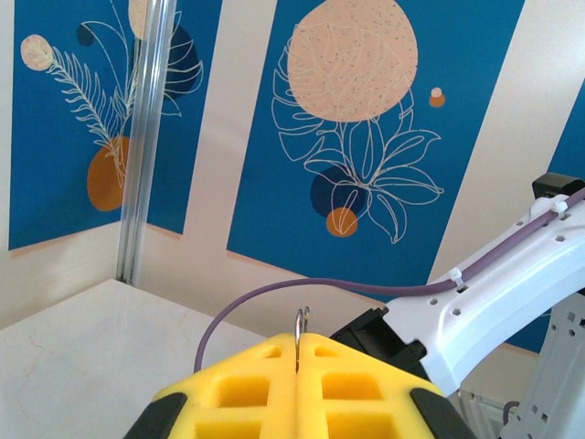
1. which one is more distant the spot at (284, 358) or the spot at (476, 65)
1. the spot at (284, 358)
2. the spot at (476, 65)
2. the spot at (476, 65)
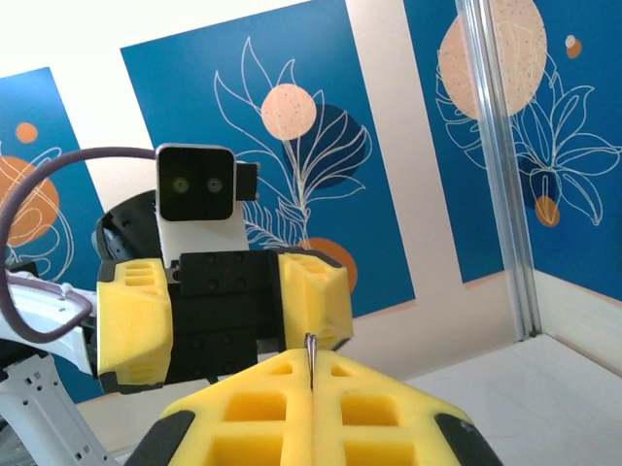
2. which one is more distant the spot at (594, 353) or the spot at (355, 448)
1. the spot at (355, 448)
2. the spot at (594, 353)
2. the spot at (594, 353)
